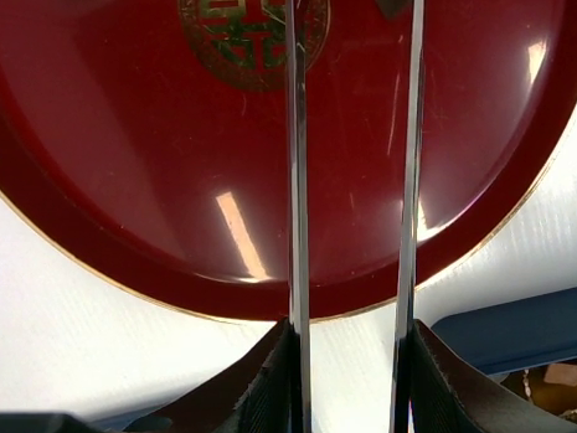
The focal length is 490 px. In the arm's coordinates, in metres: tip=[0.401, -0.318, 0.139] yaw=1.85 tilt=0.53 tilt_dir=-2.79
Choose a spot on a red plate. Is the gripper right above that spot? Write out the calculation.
Red plate: at (124, 116)
Where the gripper would land: (360, 229)
Offset right in the picture ≈ -0.119 m
Offset up in the picture ≈ 0.057 m
Picture right, in the arm's axes = (cos(yaw), sin(yaw)) = (cos(1.85), sin(1.85)) = (-0.276, 0.961)
Picture up, in the arm's axes = (-sin(yaw), cos(yaw)) = (-0.961, -0.276)
Move = offset right × picture right + offset up × picture up = -0.119 × (-0.276, 0.961) + 0.057 × (-0.961, -0.276) = (-0.022, -0.130) m
Goal = tip + move = (0.401, -0.318) + (-0.022, -0.130) = (0.379, -0.448) m
Length of the move = √((-0.022)² + (-0.130)²) = 0.132 m
Lined up (within 0.02 m)? 0.132 ≥ 0.02, so no
